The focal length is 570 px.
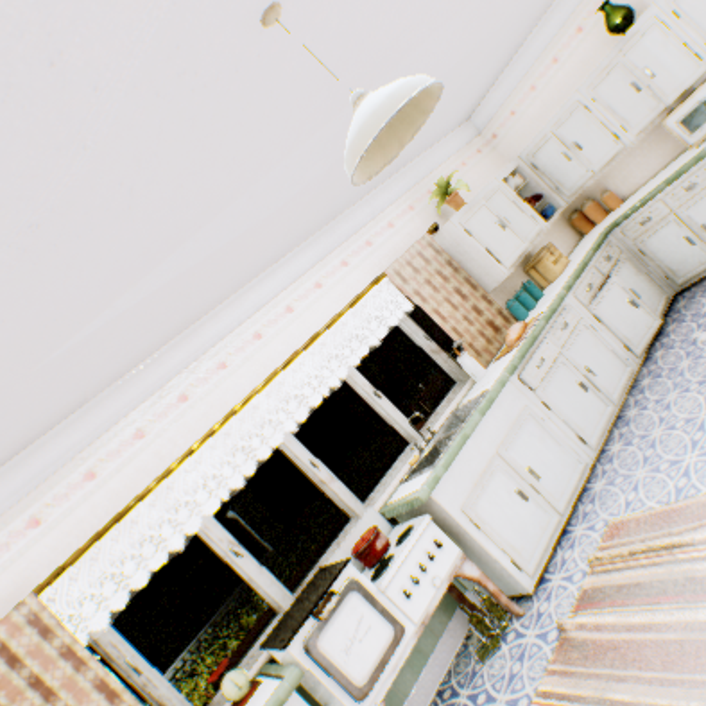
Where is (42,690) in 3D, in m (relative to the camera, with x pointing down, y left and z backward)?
(1.87, 1.72, -3.44)

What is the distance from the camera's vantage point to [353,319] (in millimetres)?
5330

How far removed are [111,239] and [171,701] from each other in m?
2.94

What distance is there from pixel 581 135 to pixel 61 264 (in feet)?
18.2

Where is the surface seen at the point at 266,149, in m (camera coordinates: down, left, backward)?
(-1.09, 0.45, -3.04)

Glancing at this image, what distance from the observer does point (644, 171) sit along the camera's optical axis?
6220mm

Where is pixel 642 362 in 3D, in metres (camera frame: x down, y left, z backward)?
(0.09, -2.94, -5.61)

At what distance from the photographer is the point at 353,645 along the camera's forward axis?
354cm

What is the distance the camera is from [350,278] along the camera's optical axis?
5.51 meters

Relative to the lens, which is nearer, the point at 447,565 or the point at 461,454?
the point at 447,565

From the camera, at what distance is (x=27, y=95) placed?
62.4 inches

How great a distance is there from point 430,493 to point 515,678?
1216mm

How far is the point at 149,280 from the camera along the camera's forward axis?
3234 millimetres

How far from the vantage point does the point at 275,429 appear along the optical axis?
4.73 meters

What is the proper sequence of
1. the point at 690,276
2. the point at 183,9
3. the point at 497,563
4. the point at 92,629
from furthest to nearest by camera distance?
the point at 690,276 → the point at 497,563 → the point at 92,629 → the point at 183,9

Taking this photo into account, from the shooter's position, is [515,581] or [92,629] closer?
[92,629]

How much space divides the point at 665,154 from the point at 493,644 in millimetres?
5235

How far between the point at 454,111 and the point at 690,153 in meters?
2.45

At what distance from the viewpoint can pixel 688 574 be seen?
9.76ft

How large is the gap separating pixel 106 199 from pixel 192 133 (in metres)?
0.44

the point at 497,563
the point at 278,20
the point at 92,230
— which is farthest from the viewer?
the point at 497,563

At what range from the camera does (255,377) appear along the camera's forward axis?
15.6ft

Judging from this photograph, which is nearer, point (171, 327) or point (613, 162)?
point (171, 327)
